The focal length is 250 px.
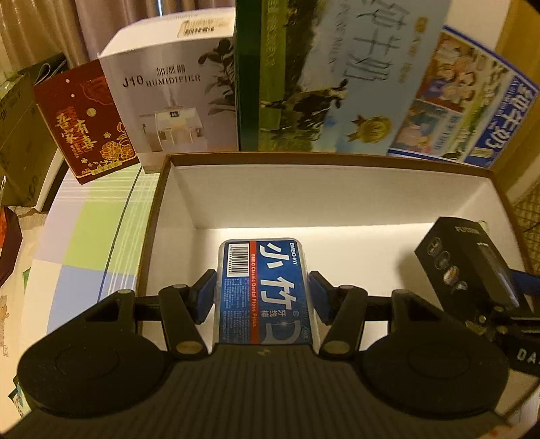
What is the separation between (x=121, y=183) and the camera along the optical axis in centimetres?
30.8

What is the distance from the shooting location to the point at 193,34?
175 mm

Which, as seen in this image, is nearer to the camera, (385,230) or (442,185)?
(442,185)

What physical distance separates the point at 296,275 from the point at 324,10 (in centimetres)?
20.5

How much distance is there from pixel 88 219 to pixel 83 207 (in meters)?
0.026

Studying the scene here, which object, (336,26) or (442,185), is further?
(442,185)

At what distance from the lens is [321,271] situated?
25.5 centimetres

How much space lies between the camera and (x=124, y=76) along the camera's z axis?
19.0 centimetres

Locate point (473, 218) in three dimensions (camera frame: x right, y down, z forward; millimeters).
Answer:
(260, 5, 232)

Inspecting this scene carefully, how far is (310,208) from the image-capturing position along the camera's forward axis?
0.245m

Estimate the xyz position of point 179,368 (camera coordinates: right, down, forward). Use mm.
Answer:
(-21, 38, 51)

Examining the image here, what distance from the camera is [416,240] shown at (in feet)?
0.906

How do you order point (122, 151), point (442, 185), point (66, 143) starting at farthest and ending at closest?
1. point (122, 151)
2. point (66, 143)
3. point (442, 185)

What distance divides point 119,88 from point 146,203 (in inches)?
5.76

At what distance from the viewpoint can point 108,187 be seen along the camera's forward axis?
0.304 m

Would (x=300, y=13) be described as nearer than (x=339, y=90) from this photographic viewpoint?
Yes

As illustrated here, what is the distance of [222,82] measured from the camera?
8.46 inches

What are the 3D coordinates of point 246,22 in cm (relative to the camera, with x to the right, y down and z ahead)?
(-1.4, -15.8, 16.3)

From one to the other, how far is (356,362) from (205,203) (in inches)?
7.93

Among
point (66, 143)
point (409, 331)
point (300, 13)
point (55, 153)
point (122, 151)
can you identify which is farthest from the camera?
point (55, 153)

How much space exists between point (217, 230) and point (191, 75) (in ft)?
0.542

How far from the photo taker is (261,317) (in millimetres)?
120

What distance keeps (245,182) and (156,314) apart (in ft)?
0.459
